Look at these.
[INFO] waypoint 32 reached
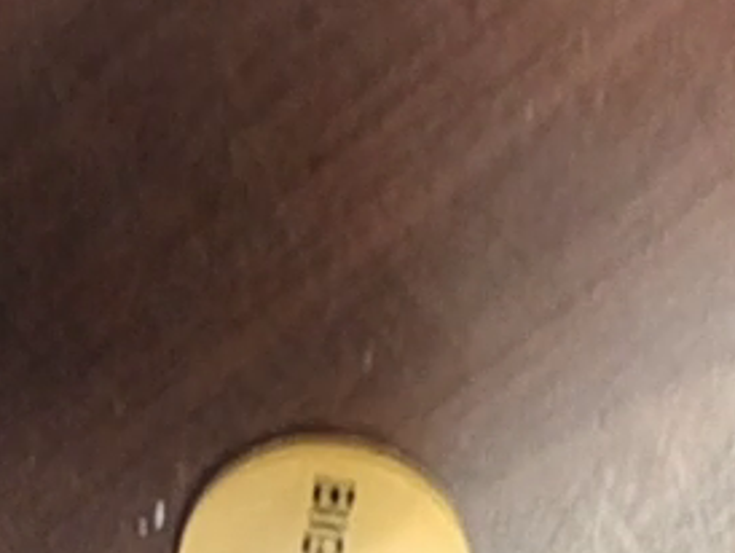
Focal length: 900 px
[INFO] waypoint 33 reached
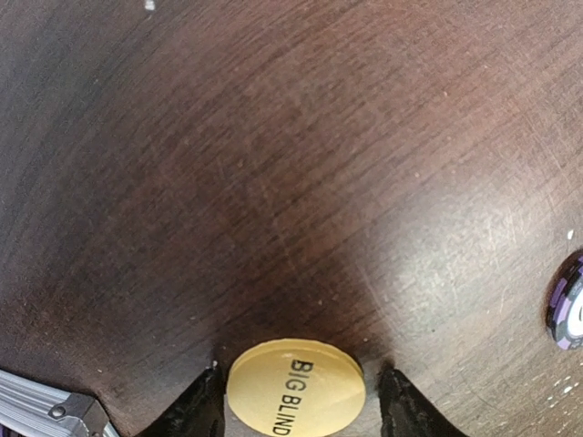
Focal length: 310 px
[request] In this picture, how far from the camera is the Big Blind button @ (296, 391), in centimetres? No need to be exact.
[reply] 9
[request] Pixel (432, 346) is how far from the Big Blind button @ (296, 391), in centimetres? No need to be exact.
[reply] 5
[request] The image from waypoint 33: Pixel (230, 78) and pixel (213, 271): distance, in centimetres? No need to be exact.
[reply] 5
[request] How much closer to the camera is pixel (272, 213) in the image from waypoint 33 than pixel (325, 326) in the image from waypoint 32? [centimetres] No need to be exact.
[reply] 6
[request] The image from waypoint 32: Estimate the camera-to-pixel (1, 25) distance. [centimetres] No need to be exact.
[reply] 13
